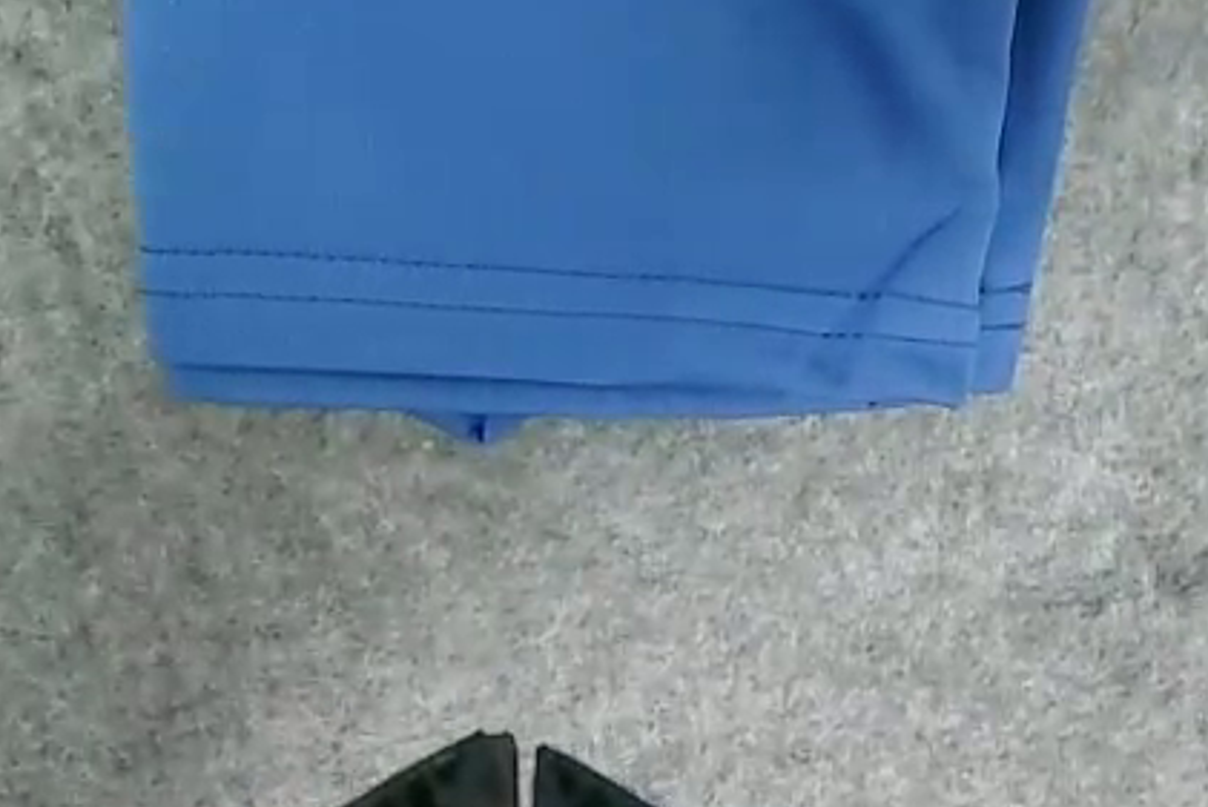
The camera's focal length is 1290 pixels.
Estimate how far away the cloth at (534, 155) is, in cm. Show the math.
True size ≈ 14.9 cm
Edge pixels: (136, 155), (1057, 155)
Size in pixels = 1057 − 136 = 921 px
Distance from the camera = focal length × true size / size in pixels = 1290 × 14.9 / 921 = 20.9 cm
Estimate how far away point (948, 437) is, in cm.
25.2
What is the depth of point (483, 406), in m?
0.209
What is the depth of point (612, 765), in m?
0.264
